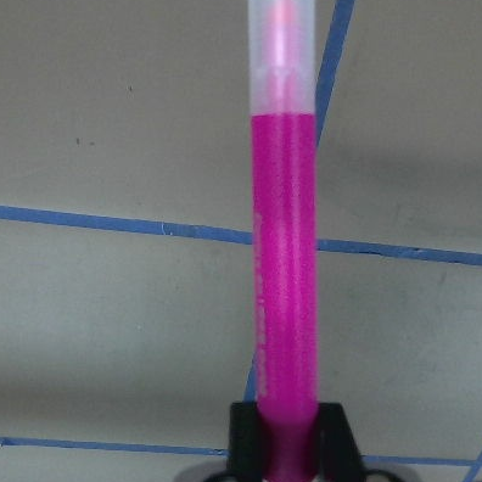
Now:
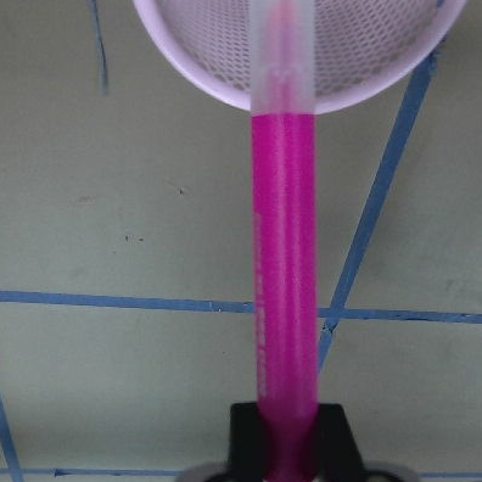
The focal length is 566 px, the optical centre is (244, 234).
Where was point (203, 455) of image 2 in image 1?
[162, 424]
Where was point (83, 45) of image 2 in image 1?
out of view
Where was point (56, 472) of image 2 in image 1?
[4, 442]
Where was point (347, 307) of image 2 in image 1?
hidden
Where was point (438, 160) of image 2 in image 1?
[377, 61]
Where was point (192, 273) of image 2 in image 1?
[143, 187]
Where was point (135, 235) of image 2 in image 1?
[86, 138]
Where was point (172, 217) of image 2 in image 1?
[122, 118]
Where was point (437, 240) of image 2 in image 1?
[382, 156]
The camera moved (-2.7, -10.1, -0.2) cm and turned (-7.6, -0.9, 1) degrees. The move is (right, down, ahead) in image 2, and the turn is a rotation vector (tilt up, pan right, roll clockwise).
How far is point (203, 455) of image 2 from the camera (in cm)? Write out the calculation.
In image 1: (162, 424)
Lens distortion: small
With the camera's turn undone = (162, 424) rotated by (7.6, 0.9, -1) degrees = (176, 345)
Disparity in y = 345 − 455 = -110 px
Pixels from centre = 345 − 234 = 111 px
Depth = (focal length × move down − pixels from centre × move ahead) ÷ disparity = (566 × (-10.1) − 111 × (-0.2)) ÷ (-110) = (-5716.6 − (-22.2)) ÷ (-110) = -5694.4 ÷ (-110) = 51.8 cm
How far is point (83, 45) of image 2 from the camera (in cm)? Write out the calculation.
In image 1: out of view, so can't triangulate
Estimated depth ≈ 25.4 cm
